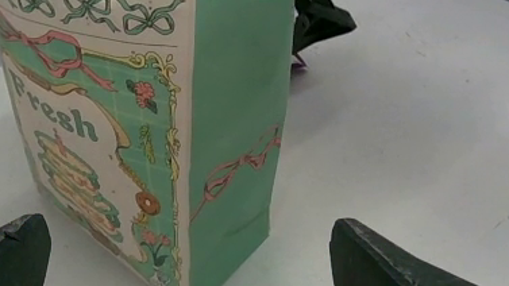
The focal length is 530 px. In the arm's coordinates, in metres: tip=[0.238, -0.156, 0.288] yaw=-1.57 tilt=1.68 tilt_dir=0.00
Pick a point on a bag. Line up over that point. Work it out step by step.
Bag: at (149, 91)
Going straight down, the gripper lands: below the image
Offset right in the image ≈ -0.029 m
Offset up in the image ≈ 0.139 m
Image right, in the arm's axes = (cos(yaw), sin(yaw)) = (cos(-1.57), sin(-1.57)) = (0.001, -1.000)
Image up, in the arm's axes = (-sin(yaw), cos(yaw)) = (1.000, 0.001)
Move = offset right × image right + offset up × image up = -0.029 × (0.001, -1.000) + 0.139 × (1.000, 0.001) = (0.139, 0.029) m
Target = tip + move = (0.238, -0.156) + (0.139, 0.029) = (0.377, -0.127) m
Distance to move = √(0.139² + 0.029²) = 0.142 m
Lined up before the move (within 0.02 m)? 0.142 ≥ 0.02, so no
